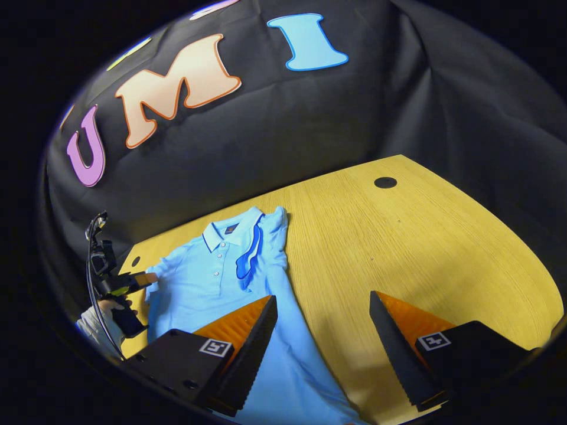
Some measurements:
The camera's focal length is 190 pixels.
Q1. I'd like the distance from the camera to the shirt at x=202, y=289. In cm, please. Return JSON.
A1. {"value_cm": 31.6}

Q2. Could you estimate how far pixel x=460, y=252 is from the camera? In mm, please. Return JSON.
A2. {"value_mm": 179}

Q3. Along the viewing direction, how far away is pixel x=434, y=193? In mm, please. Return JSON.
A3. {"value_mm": 302}

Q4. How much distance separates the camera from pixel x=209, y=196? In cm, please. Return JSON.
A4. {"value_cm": 54.6}

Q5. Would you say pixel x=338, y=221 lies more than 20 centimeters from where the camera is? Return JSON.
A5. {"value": true}

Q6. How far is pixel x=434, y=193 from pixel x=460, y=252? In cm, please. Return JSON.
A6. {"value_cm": 17.9}

